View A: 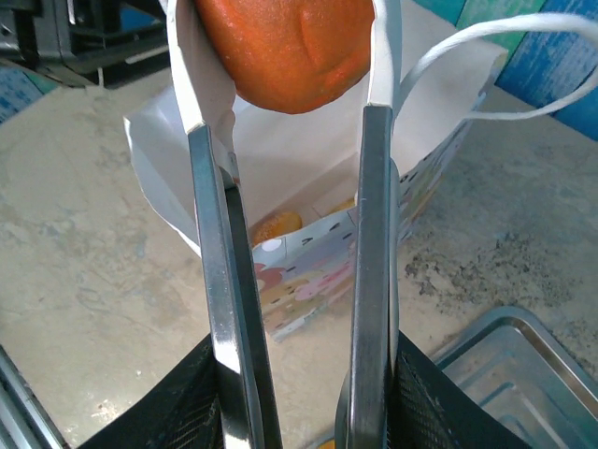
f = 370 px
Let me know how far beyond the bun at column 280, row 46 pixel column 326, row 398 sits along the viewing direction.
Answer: My estimate is 25.6 cm.
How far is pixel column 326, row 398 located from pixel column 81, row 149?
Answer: Roughly 47.1 cm in a straight line.
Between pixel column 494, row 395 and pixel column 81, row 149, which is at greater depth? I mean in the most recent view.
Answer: The more distant is pixel column 81, row 149.
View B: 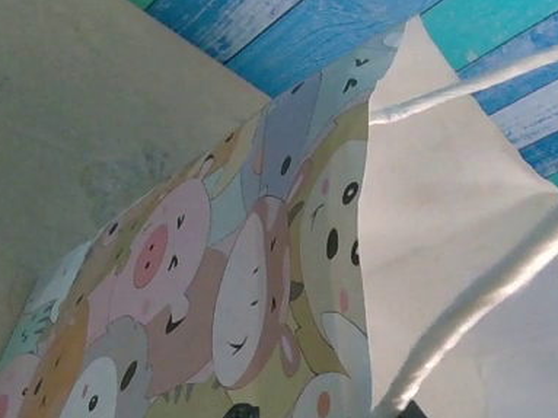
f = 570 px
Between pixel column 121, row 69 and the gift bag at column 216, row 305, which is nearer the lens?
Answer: The gift bag at column 216, row 305 is nearer.
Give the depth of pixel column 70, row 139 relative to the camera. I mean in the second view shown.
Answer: Close to 40.3 cm.
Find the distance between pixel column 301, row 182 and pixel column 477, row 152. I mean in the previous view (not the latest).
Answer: approx 24.6 cm
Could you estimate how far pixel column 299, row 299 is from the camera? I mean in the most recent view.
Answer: 12.6 cm from the camera.
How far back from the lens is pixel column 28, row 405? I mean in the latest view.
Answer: 24.2 cm from the camera.
